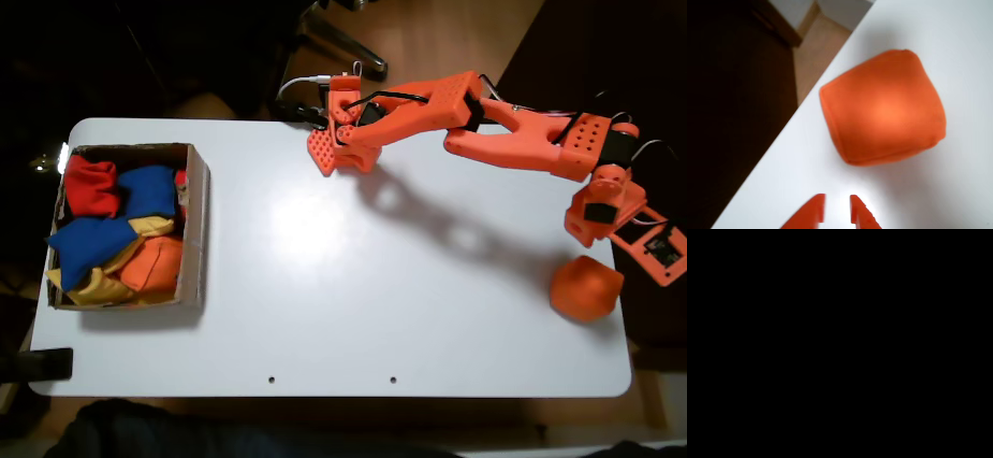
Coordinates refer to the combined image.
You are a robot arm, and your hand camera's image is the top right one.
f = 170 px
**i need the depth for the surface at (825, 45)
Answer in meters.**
Around 0.912m

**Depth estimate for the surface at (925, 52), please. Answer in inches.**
Around 6.0in

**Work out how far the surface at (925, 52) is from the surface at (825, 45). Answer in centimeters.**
Around 84.3cm

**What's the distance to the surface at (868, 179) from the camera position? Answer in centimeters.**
Around 16.6cm

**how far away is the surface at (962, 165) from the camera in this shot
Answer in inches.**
Around 5.9in

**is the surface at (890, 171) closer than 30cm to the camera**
Yes

